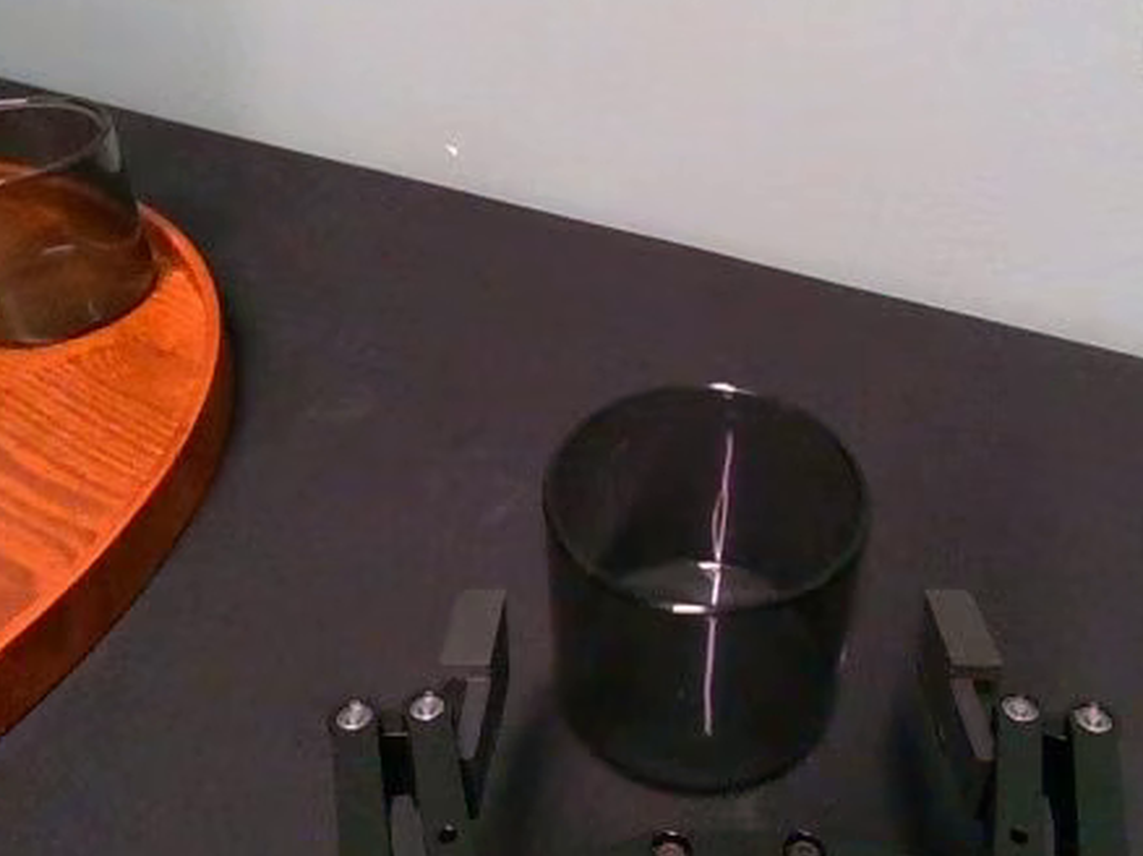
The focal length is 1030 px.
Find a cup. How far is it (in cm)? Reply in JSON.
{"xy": [705, 507], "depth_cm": 25.3}
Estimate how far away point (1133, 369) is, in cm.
35.0
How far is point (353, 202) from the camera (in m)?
0.44
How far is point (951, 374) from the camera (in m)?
0.34
